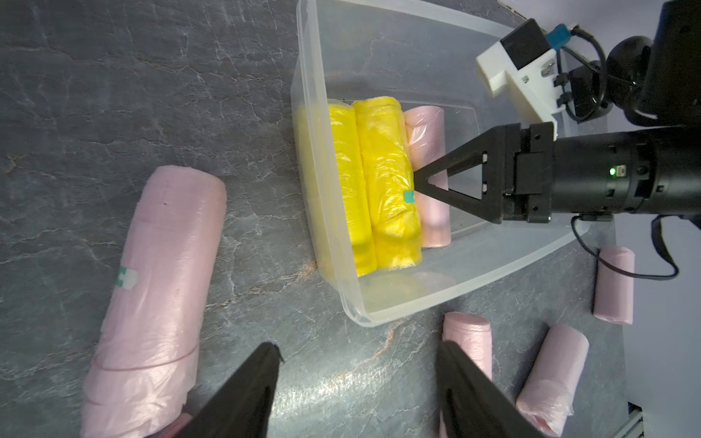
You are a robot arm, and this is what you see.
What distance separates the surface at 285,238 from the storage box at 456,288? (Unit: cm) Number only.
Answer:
14.2
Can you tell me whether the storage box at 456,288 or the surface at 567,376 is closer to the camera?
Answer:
storage box at 456,288
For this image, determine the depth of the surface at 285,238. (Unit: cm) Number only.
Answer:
21.5
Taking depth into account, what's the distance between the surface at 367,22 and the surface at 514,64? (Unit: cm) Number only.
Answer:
12.0
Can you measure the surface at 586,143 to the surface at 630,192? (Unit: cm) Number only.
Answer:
3.8
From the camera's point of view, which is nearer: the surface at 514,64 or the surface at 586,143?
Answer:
surface at 586,143
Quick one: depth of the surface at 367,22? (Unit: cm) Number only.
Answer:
17.6
